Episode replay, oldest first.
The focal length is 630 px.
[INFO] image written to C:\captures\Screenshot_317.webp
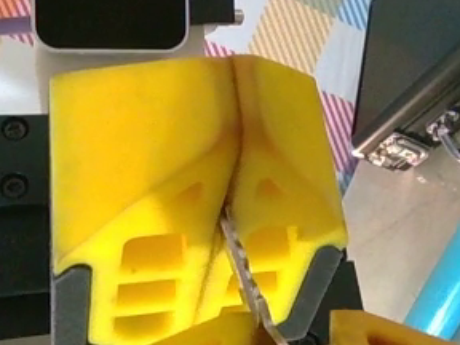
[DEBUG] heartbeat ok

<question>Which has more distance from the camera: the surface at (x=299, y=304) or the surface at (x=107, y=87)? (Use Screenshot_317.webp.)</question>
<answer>the surface at (x=299, y=304)</answer>
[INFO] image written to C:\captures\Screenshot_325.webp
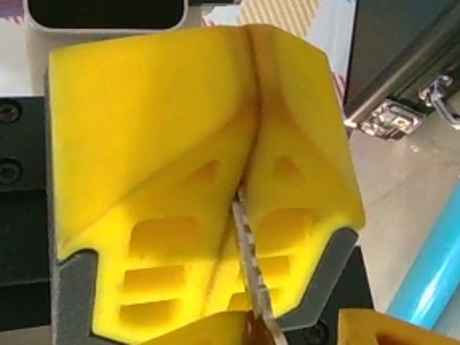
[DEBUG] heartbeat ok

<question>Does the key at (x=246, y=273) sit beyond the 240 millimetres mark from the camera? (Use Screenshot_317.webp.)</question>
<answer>no</answer>
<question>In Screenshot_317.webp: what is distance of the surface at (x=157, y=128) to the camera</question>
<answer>approximately 93 millimetres</answer>
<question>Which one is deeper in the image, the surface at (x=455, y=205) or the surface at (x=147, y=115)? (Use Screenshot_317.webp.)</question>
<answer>the surface at (x=455, y=205)</answer>
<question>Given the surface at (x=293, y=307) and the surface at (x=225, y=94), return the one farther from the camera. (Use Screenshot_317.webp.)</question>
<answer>the surface at (x=293, y=307)</answer>
